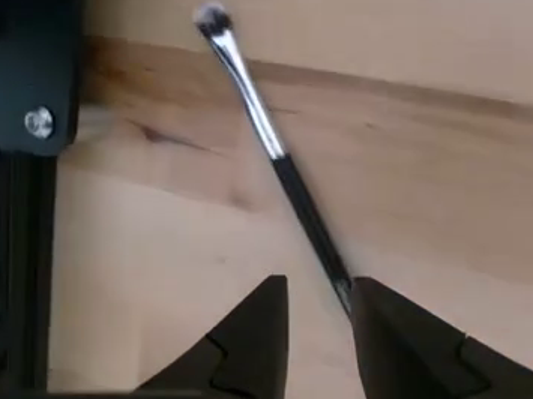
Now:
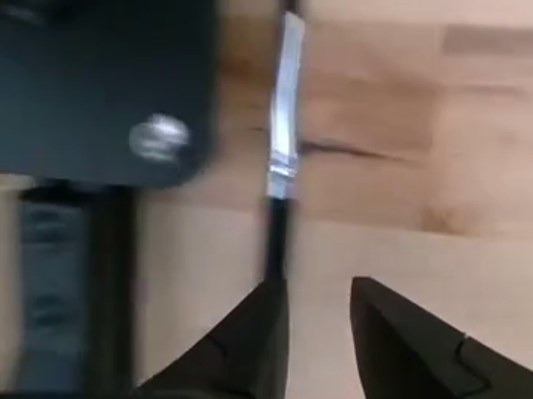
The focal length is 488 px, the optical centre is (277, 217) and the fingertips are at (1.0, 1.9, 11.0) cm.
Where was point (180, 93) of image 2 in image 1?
[56, 92]
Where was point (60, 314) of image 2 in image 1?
out of view
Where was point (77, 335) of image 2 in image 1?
out of view
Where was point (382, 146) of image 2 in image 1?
[207, 142]
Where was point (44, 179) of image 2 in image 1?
out of view
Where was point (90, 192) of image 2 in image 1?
[4, 156]
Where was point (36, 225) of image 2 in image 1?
out of view
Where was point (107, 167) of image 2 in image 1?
[9, 137]
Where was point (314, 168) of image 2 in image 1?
[163, 153]
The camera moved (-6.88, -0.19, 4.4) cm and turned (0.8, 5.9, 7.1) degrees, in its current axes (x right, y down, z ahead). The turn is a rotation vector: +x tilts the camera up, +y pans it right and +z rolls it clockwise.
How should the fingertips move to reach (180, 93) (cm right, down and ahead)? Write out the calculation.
Match in image 1: (56, 92)
Lens distortion: small
Without the rotation = (56, 92) rotated by (-0.8, -5.9, -7.1) degrees = (-21, 125)
Disparity in x = -21 - 180 = -201 px
Pixels from centre = -21 - 277 = -298 px
Depth = (focal length * move right - pixels from centre * move ahead) / disparity = (488 * (-6.88) - (-298) * 4.4) / (-201) = (-3357.44 - (-1311.2)) / (-201) = -2046.24 / (-201) = 10.2 cm
Right of the camera = (x - centre x) * depth / focal length = (180 - 277) * 10.2 / 488 = -2.0 cm
Down from the camera = (y - centre y) * depth / focal length = (93 - 217) * 10.2 / 488 = -2.6 cm
Offset = (right, down, depth) - fingertips = (-2.0, -2.6, 10.2) - (1.0, 1.9, 11.0) = (-3.0, -4.5, -0.8) cm
If I closed now, would that point be between the fingertips? no
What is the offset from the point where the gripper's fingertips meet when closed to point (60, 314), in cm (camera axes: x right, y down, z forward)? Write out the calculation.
Match in image 1: out of view, so can't triangulate
Depth ~ 11.5 cm
Right of the camera = (x - centre x) * depth / focal length = (60 - 277) * 11.5 / 488 = -5.1 cm
Down from the camera = (y - centre y) * depth / focal length = (314 - 217) * 11.5 / 488 = 2.3 cm
Offset = (right, down, depth) - fingertips = (-5.1, 2.3, 11.5) - (1.0, 1.9, 11.0) = (-6.1, 0.4, 0.5) cm
If I closed now, would that point be between the fingertips? no
